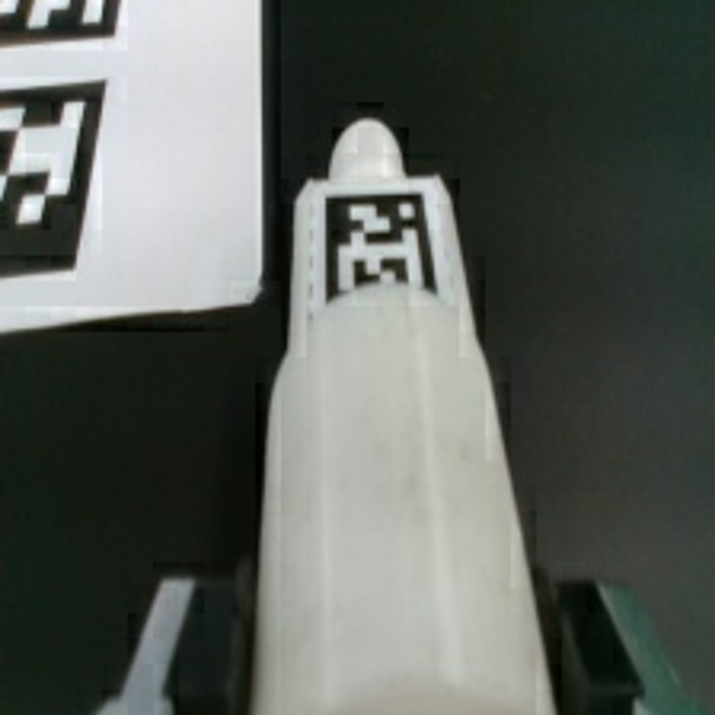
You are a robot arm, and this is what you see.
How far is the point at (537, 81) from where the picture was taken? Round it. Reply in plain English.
The z-distance from the camera to the point at (537, 81) is 0.17 m.
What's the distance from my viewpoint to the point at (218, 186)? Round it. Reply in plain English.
The depth at the point at (218, 186) is 0.15 m.
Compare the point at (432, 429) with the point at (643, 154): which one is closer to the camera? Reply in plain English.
Of the point at (432, 429) and the point at (643, 154), the shallower in depth is the point at (432, 429).
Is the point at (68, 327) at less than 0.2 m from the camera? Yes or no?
Yes.
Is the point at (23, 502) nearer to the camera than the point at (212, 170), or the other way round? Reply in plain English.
Between the point at (212, 170) and the point at (23, 502), the one more in the foreground is the point at (23, 502).
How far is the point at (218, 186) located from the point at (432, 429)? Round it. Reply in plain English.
As the crow flies, the point at (218, 186) to the point at (432, 429) is 0.10 m.
